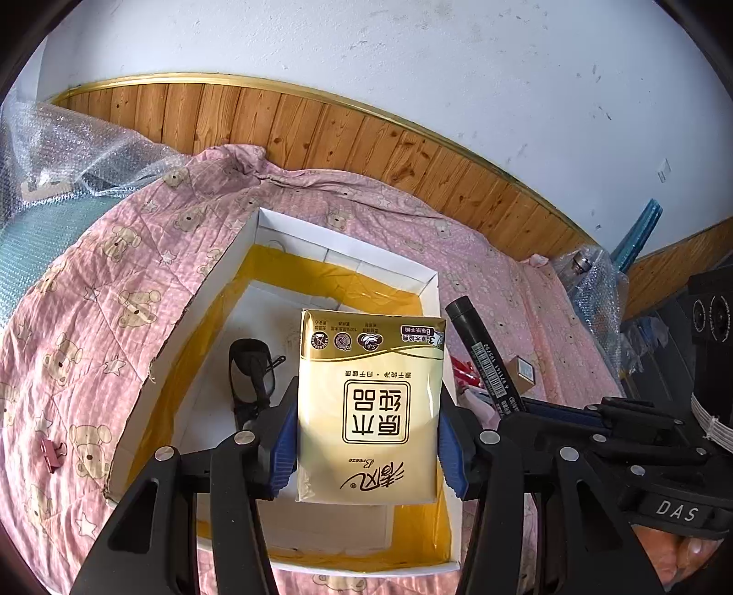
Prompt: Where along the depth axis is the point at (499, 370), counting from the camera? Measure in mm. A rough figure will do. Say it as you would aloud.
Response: One hundred twenty millimetres.

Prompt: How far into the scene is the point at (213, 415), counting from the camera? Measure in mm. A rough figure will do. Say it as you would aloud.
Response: Two hundred thirty-eight millimetres.

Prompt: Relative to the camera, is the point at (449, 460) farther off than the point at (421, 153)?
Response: No.

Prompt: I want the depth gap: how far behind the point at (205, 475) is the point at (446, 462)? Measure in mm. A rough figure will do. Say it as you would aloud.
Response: Twenty-two millimetres.

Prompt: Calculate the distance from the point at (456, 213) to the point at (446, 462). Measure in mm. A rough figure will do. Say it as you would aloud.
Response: Seven hundred twenty-three millimetres.

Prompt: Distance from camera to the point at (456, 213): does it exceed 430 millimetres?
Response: Yes.

